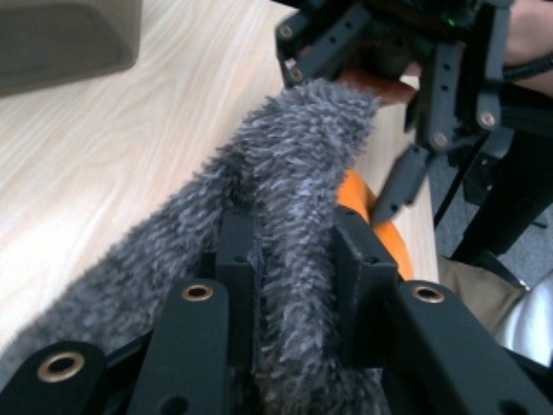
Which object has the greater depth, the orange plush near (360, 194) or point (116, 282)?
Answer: the orange plush near (360, 194)
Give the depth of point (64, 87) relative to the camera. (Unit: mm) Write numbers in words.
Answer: two hundred eighty-nine millimetres
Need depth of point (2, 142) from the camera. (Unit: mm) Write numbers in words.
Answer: two hundred forty-two millimetres
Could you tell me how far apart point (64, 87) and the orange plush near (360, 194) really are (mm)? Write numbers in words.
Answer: two hundred fifty-seven millimetres
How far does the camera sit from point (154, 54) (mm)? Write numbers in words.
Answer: three hundred forty millimetres
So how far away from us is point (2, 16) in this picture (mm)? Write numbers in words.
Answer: two hundred twenty-three millimetres
